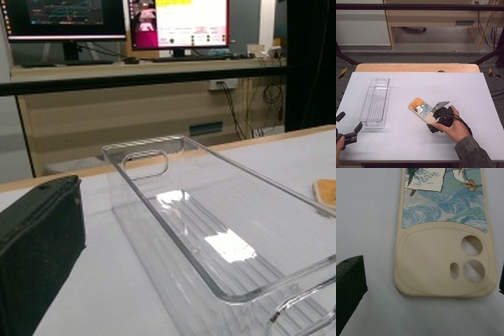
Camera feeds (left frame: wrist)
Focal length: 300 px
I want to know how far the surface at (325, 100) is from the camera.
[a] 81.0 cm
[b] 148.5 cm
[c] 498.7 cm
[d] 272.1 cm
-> b
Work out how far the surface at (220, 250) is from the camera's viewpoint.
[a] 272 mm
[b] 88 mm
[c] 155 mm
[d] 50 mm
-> a
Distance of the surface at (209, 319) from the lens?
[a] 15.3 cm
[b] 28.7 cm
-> a
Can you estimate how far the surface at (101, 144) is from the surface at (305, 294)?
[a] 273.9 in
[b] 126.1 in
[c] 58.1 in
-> c
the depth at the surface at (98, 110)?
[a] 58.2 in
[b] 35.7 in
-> a
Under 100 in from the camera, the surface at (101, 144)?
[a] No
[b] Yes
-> b
